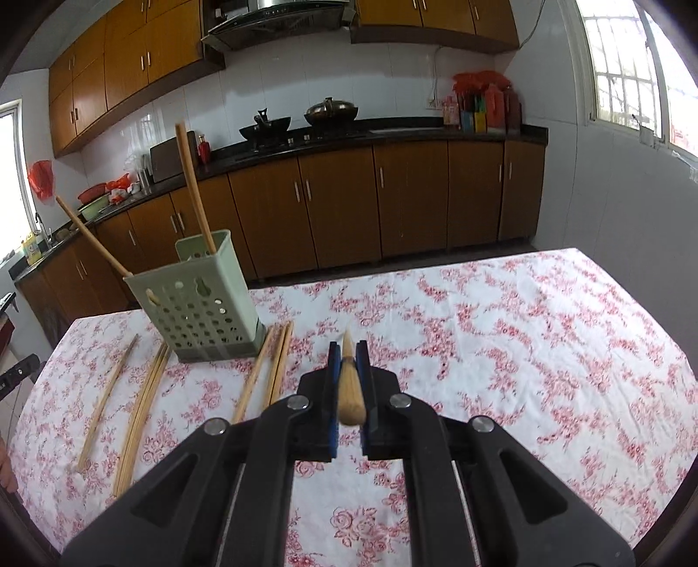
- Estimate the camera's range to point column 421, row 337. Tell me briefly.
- Estimated at 1.0 feet.
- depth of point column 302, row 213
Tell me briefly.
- I'd say 4.5 feet.
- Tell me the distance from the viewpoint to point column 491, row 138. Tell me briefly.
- 3.9 feet.
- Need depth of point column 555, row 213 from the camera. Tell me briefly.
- That's 4.3 feet.
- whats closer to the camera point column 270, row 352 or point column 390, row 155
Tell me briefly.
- That would be point column 270, row 352.
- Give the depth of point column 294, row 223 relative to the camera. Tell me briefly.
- 4.5 feet, roughly.
